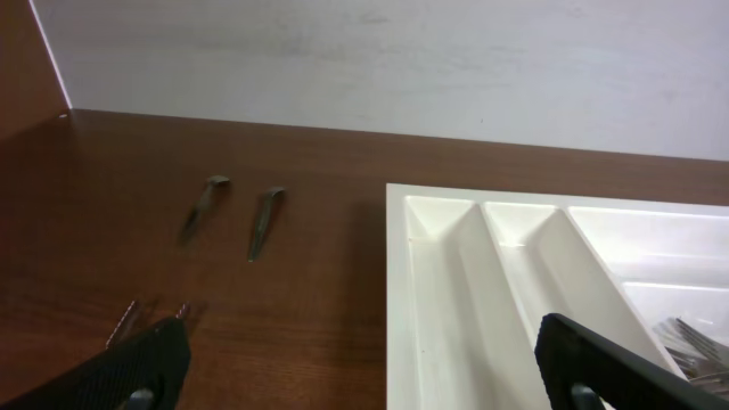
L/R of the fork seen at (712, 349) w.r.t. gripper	Right
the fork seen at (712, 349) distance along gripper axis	136 mm
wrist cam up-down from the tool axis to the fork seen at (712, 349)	Down 152 mm
